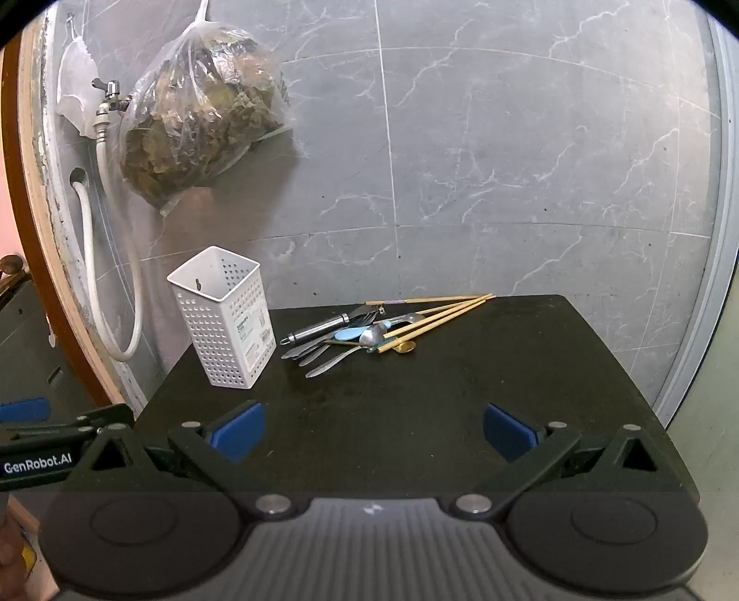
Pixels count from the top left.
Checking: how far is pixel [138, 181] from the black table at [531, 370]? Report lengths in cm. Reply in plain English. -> I get 60.2 centimeters.
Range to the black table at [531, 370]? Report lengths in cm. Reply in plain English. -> That's 42.8 centimeters.
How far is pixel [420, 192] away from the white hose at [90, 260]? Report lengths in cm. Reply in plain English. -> I get 56.4 centimeters.
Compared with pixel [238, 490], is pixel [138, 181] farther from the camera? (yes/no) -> Yes
